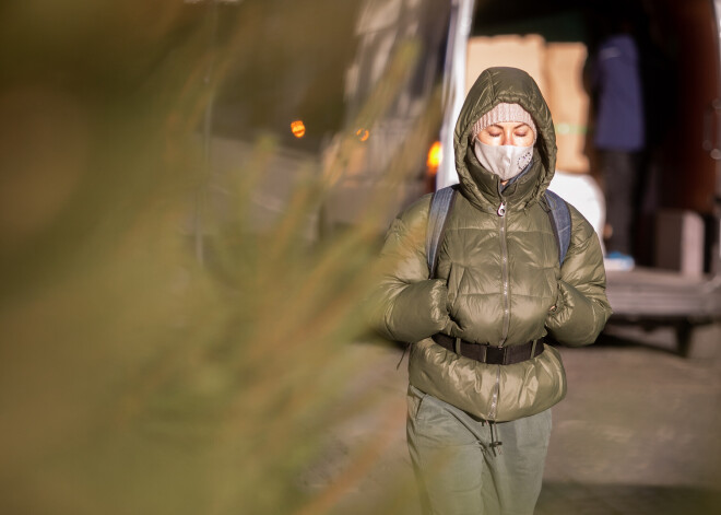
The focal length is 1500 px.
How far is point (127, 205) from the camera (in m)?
2.30
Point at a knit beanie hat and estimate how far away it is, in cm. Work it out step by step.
Pixel: (505, 116)
Opposite edges: (473, 124), (530, 116)
Apparent span = √((530 - 473)² + (124 - 116)²) = 58 px
Real span ≈ 14.7 cm
Distance = focal length · real span / apparent span = 1500 · 14.7 / 58 = 380.2 cm
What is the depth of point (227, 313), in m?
2.44
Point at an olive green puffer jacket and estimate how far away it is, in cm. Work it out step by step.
Pixel: (494, 274)
Opposite edges: (481, 416), (510, 68)
Apparent span = √((510 - 481)² + (416 - 68)²) = 349 px
Real span ≈ 88.9 cm
Distance = focal length · real span / apparent span = 1500 · 88.9 / 349 = 382.1 cm
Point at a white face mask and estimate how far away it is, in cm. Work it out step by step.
Pixel: (503, 159)
Opposite edges: (473, 152), (529, 162)
Apparent span = √((529 - 473)² + (162 - 152)²) = 57 px
Real span ≈ 14.4 cm
Distance = focal length · real span / apparent span = 1500 · 14.4 / 57 = 378.9 cm
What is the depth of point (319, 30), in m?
2.55
